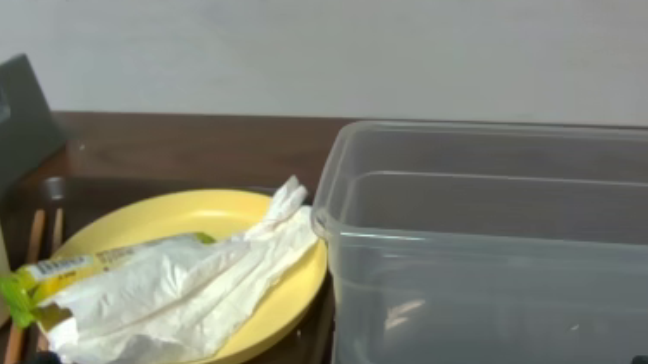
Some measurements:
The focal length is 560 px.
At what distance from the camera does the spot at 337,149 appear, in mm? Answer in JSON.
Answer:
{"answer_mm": 326}
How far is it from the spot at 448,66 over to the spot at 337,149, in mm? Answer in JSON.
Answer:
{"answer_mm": 304}
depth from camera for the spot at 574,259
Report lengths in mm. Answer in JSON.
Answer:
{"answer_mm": 235}
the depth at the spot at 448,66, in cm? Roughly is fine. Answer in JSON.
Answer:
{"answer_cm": 59}
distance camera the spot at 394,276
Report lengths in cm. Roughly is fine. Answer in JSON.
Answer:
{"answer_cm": 25}
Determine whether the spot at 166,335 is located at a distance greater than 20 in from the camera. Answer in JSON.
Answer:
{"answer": false}
